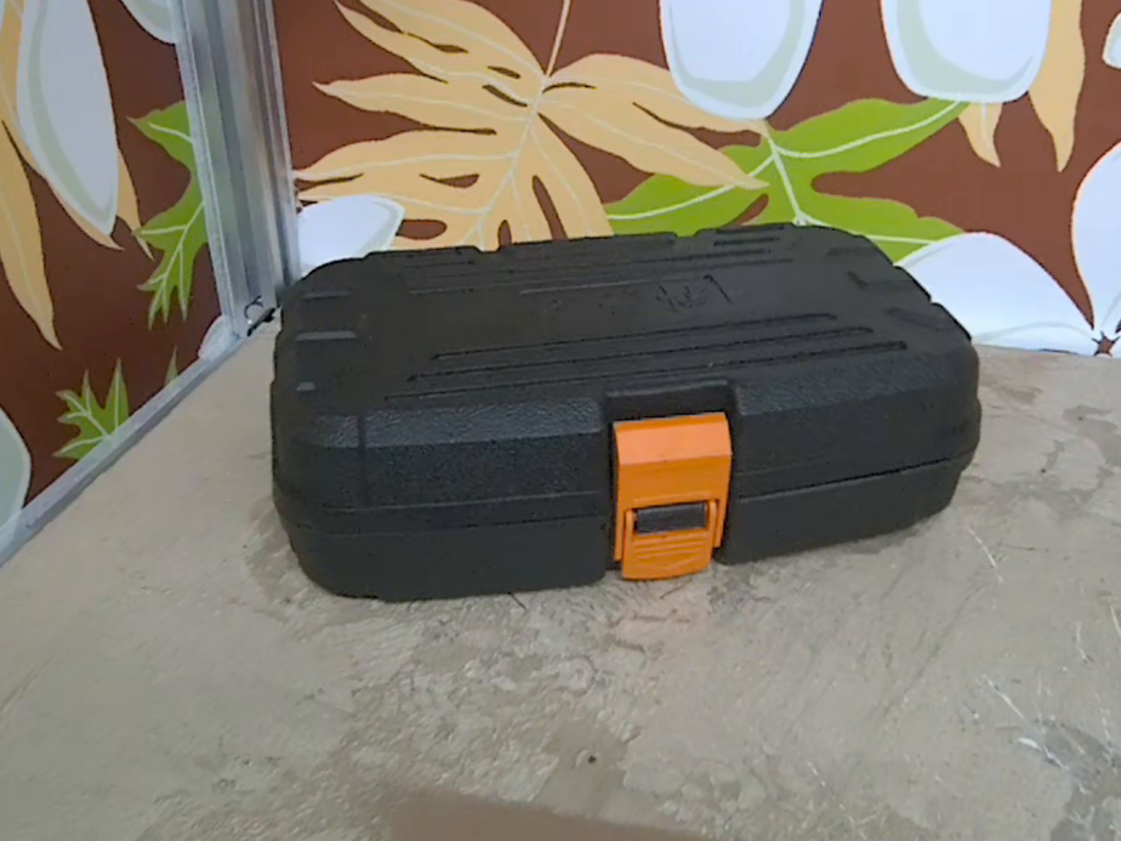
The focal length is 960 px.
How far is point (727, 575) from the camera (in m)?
0.33
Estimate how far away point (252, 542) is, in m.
0.34
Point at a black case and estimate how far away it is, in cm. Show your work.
Position in the image: (461, 365)
Endpoints: (272, 435), (975, 385)
Apparent span = √((975 - 272)² + (435 - 385)²) = 705 px
True span ≈ 22.8 cm
Depth = focal length · true span / apparent span = 960 · 22.8 / 705 = 31.0 cm
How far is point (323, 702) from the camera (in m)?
0.28
